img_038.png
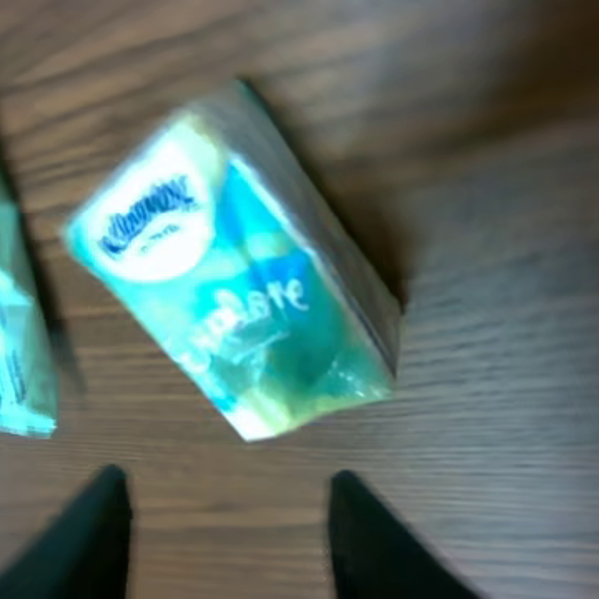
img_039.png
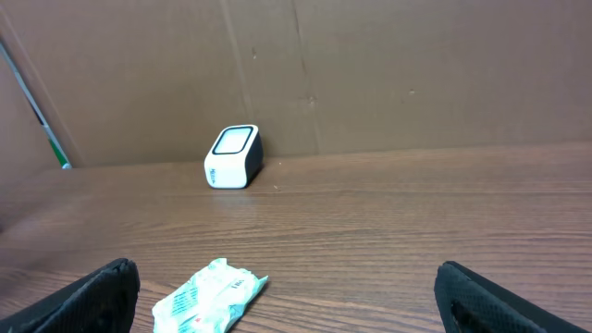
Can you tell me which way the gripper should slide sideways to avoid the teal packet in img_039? right
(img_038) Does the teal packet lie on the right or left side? left
